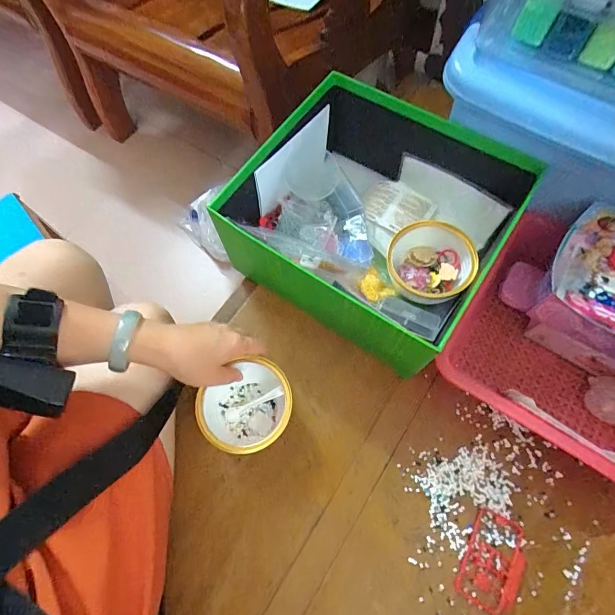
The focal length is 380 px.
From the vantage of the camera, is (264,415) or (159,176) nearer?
(264,415)

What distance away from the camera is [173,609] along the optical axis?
379 millimetres

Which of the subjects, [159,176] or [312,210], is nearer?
[312,210]

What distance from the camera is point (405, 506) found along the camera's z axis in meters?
0.404

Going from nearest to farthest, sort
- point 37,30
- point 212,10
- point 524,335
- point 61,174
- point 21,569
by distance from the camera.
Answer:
point 21,569 → point 524,335 → point 212,10 → point 37,30 → point 61,174

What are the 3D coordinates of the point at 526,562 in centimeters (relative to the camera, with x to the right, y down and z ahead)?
(21.9, 25.4, 38.0)

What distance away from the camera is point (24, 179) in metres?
1.465

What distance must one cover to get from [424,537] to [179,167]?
4.616ft

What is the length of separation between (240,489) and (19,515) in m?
0.200

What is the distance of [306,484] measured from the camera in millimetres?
419

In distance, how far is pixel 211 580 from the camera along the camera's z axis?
0.388 meters

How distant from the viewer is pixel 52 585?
0.889ft

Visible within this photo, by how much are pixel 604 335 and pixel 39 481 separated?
503 millimetres

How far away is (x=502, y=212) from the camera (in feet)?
1.490

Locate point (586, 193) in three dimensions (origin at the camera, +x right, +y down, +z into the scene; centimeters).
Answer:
(29.2, -11.9, 39.9)

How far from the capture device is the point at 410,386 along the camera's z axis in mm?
452

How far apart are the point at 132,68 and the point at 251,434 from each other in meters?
0.897

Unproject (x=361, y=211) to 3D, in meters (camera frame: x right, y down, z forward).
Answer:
(0.067, -0.120, 0.477)

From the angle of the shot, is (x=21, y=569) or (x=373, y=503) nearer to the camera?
(x=21, y=569)

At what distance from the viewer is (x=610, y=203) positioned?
396 millimetres

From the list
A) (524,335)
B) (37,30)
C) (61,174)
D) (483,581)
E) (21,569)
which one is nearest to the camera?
(21,569)

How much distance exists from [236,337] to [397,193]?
0.303 m

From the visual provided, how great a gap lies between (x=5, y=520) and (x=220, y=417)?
0.671 feet
